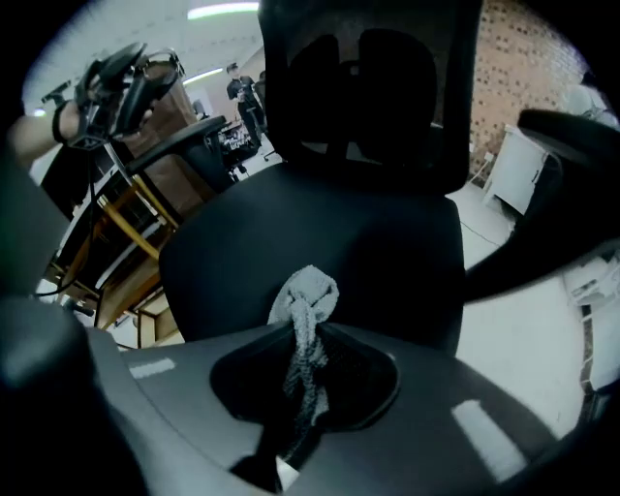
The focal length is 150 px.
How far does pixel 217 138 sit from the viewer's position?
75.9cm

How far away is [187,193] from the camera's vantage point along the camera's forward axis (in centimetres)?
51.1

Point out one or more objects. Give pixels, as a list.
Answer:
- seat (320,224)
- grey cloth (307,295)

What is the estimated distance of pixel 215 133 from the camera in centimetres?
72.0

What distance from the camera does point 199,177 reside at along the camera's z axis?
511 mm

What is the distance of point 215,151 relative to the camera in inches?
32.21

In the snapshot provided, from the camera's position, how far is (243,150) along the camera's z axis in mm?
949
